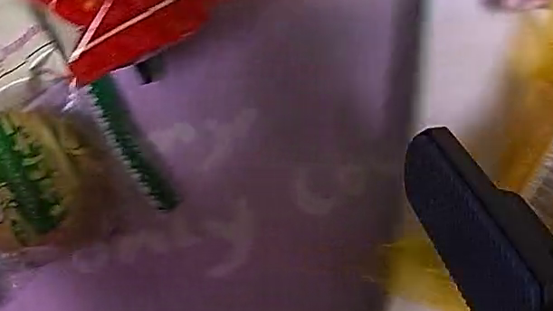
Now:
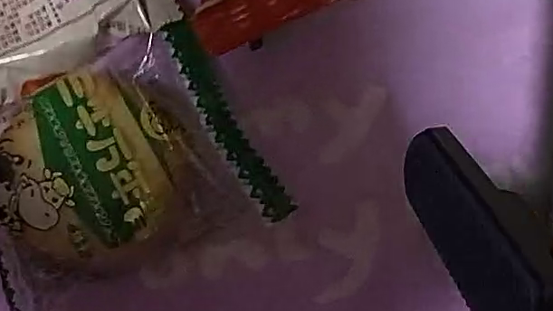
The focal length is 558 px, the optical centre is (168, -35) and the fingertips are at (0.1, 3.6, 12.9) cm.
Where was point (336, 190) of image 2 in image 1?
[216, 188]
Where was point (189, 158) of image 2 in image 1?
[98, 167]
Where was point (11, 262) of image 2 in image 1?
out of view
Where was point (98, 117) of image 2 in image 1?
[30, 141]
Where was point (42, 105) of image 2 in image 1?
out of view
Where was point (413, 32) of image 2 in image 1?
[281, 61]
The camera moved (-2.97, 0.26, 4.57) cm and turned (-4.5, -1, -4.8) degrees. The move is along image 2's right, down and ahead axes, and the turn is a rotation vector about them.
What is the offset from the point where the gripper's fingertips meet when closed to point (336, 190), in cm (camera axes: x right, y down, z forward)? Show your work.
In image 1: (216, 188)
Lens distortion: too large to triangulate
Estimated depth ≈ 13.1 cm
Right of the camera ≈ 4.3 cm
Down from the camera ≈ 5.8 cm
From the fingertips = (right, down, depth) − fingertips = (4.3, 5.8, 13.1) − (0.1, 3.6, 12.9) = (4.2, 2.2, 0.2) cm
Between the fingers? no
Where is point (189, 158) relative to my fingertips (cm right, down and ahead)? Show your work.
In image 1: (98, 167)
Lens distortion: too large to triangulate
Estimated depth ≈ 13.5 cm
Right of the camera ≈ 0.5 cm
Down from the camera ≈ 4.9 cm
From the fingertips = (right, down, depth) − fingertips = (0.5, 4.9, 13.5) − (0.1, 3.6, 12.9) = (0.4, 1.3, 0.6) cm
Between the fingers? maybe
